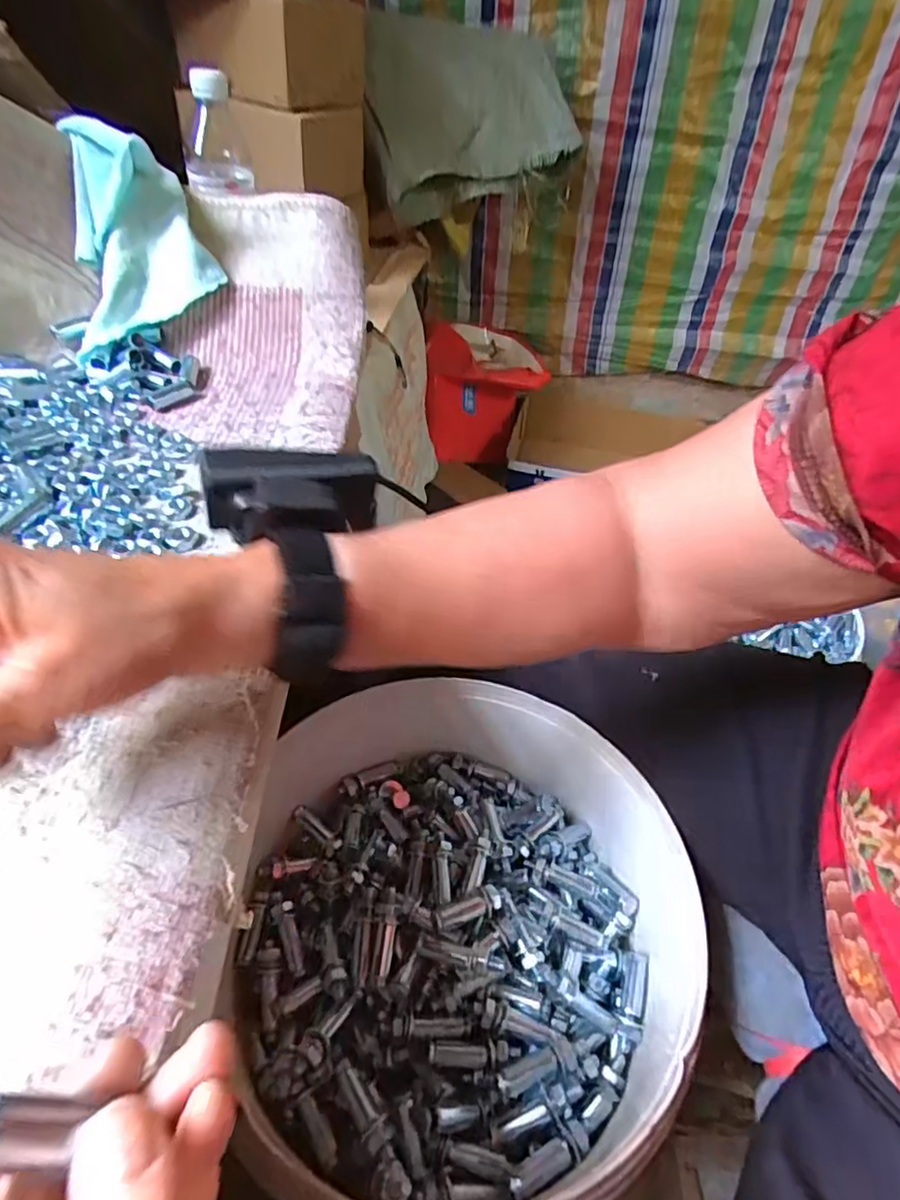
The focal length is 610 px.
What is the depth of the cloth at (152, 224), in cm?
48.8
